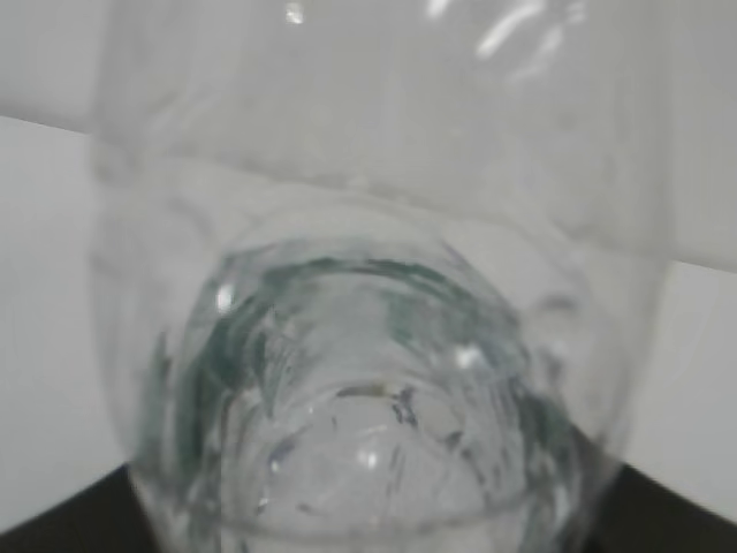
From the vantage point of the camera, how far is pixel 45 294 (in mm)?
346

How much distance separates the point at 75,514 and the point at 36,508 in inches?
8.40

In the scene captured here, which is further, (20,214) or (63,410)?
(20,214)

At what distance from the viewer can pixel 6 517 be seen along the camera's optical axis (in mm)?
231

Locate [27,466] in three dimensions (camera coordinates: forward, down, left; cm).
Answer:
(25.1, 9.3, 15.2)

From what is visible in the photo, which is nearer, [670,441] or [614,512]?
[614,512]

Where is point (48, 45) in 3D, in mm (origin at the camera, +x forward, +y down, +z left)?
(504, -186, 285)

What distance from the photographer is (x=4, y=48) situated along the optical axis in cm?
51.5

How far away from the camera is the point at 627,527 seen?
0.061 metres

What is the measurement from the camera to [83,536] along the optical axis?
6.1 cm

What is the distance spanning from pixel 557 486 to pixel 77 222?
41.9cm

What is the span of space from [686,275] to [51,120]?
0.582 metres

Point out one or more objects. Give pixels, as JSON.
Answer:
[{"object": "clear ribbed bottle", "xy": [369, 379]}]

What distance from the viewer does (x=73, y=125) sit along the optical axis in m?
0.551

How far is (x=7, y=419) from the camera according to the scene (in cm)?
27.0

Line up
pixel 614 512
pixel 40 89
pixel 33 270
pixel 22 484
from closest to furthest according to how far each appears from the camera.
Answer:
1. pixel 614 512
2. pixel 22 484
3. pixel 33 270
4. pixel 40 89

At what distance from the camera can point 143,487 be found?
0.238 feet

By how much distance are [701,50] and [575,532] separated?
40.2cm
